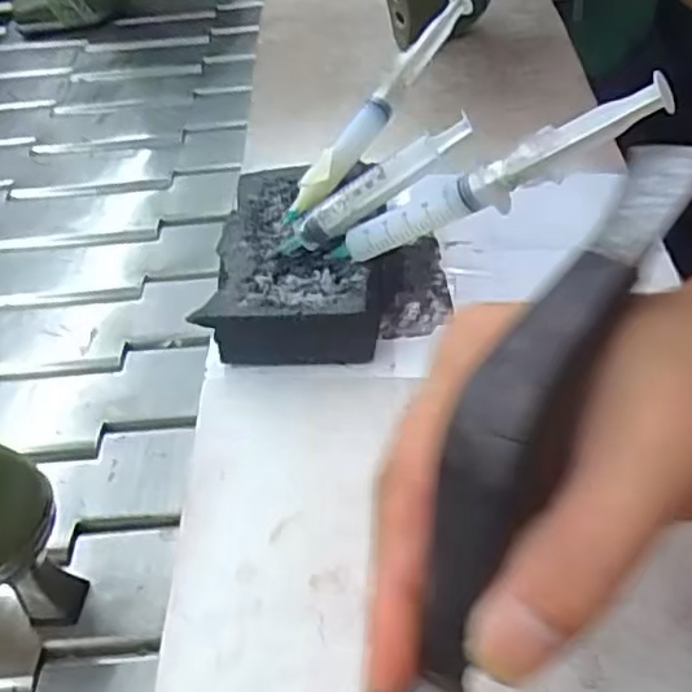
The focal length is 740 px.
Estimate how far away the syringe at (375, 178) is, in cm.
35.1
